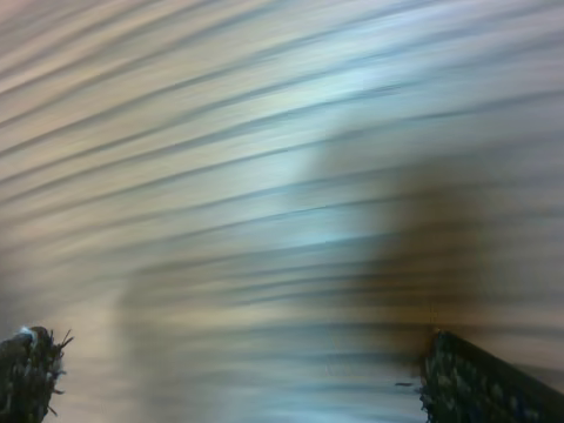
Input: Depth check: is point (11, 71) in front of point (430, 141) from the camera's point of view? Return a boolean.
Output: False
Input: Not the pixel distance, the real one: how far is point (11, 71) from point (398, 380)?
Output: The vector from point (11, 71) to point (398, 380) has a length of 160 millimetres.
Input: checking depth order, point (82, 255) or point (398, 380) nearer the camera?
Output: Between point (82, 255) and point (398, 380), the one that comes first in depth is point (398, 380).
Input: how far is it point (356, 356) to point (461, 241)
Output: The distance separating point (356, 356) and point (461, 241) is roughly 41 millimetres.
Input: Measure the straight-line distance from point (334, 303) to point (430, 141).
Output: From point (334, 303) to point (430, 141) it is 49 millimetres.
